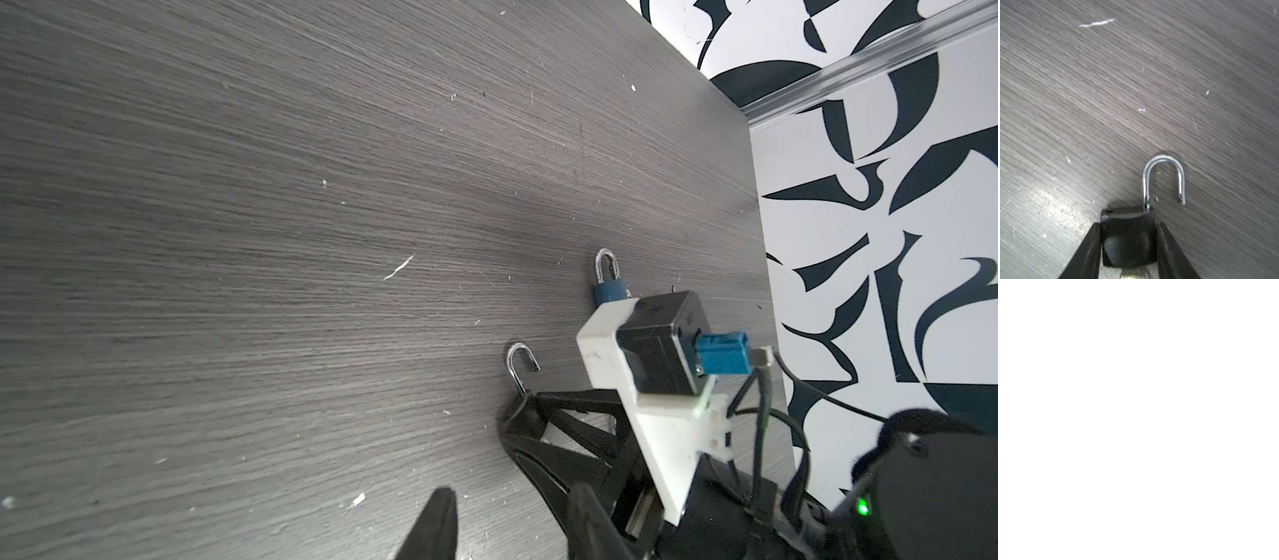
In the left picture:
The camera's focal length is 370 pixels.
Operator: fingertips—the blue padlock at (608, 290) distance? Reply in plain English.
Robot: The blue padlock at (608, 290) is 25.5 cm away.
